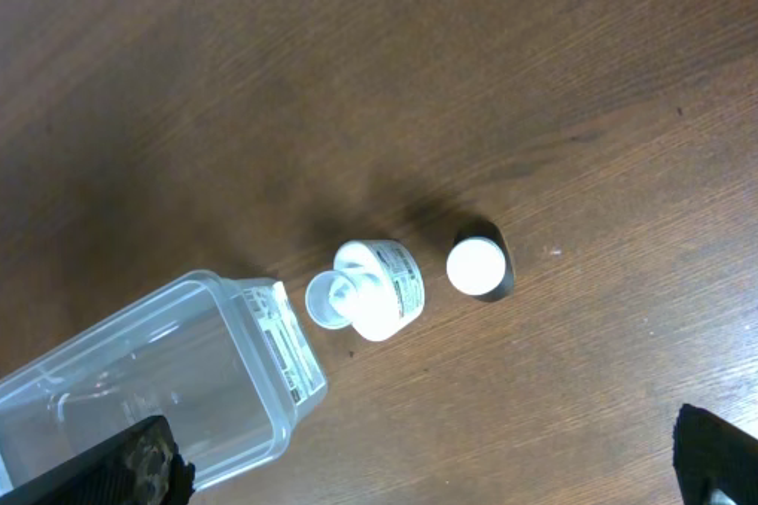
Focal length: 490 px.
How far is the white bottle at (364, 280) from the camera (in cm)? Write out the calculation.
True size ≈ 5.6 cm
Edge pixels: (364, 242), (364, 337)
Apparent size = 337 - 242 = 95 px
Distance = focal length × true size / apparent size = 490 × 5.6 / 95 = 28.9 cm
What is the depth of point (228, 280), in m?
0.324
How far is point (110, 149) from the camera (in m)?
0.441
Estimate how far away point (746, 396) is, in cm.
32.3
